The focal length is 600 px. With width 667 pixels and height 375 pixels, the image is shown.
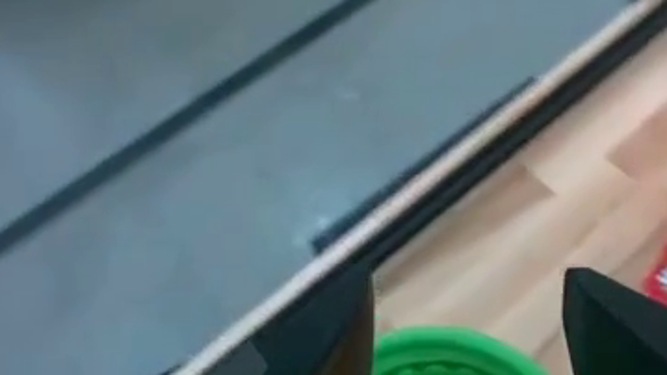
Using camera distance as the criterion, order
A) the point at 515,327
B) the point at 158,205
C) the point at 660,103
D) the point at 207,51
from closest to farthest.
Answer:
the point at 515,327
the point at 660,103
the point at 158,205
the point at 207,51

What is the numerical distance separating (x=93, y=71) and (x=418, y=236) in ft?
5.90

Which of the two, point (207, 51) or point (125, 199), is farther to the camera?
point (207, 51)

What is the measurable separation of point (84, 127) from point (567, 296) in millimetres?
1987

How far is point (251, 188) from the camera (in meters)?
1.63

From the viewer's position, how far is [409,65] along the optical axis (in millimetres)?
1702

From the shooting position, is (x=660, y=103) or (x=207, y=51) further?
(x=207, y=51)

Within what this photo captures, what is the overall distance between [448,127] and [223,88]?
2.300 ft

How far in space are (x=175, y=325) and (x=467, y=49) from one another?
1058 mm

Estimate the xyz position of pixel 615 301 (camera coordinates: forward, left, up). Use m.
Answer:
(0.085, -0.042, -0.017)

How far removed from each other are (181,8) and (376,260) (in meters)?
1.81

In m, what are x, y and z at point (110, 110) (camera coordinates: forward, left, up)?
(1.924, 0.664, 0.233)

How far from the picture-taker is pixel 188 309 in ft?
4.93

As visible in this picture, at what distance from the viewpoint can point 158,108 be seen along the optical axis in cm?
187.5

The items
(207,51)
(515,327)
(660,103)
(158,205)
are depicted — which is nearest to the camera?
(515,327)

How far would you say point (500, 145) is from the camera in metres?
0.50

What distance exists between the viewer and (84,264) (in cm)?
165.8

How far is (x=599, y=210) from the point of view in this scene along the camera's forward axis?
0.46 meters

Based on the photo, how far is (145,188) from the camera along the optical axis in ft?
5.68

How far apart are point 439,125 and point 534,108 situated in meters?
1.07

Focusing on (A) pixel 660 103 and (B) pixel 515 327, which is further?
(A) pixel 660 103

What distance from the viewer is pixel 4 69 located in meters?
2.15

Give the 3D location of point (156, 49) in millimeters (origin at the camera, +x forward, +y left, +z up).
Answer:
(2014, 554, 442)
